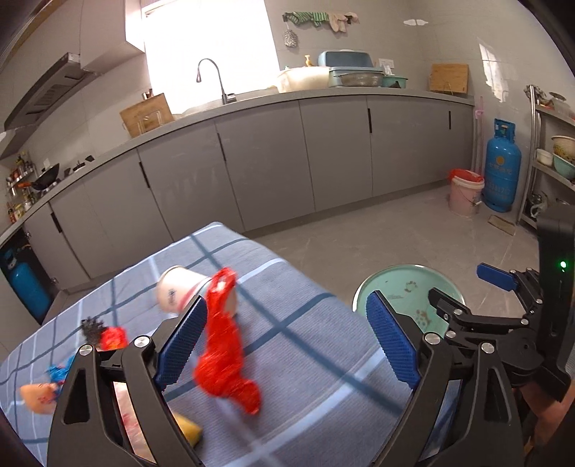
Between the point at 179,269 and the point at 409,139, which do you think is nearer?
the point at 179,269

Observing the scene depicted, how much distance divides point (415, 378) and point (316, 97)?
118.9 cm

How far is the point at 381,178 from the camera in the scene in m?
1.29

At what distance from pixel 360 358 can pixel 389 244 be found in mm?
1009

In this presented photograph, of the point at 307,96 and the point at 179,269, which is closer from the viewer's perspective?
the point at 179,269

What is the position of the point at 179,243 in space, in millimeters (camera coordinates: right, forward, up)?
(-225, 437, -17)

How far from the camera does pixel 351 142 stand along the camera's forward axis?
1132mm

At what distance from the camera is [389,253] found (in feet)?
3.34

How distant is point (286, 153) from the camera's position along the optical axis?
1091 mm

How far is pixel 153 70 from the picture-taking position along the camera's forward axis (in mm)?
1047

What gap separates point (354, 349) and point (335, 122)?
1138mm

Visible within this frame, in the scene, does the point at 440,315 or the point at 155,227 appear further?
the point at 155,227

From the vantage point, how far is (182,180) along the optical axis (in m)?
1.02

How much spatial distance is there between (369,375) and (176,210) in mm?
1167

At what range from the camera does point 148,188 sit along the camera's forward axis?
3.245ft

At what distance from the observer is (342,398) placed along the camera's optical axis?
15.5 centimetres

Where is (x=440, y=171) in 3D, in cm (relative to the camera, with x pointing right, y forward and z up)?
(121.6, 137.9, 50.5)
